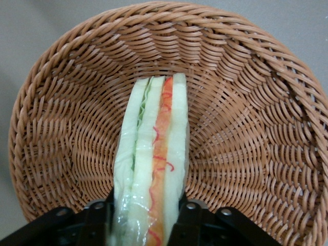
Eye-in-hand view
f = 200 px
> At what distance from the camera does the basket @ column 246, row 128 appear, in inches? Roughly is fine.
Estimated at 8 inches.
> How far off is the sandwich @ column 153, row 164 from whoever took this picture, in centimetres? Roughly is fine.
Roughly 12 centimetres from the viewpoint.
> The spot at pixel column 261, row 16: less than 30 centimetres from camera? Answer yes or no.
Yes
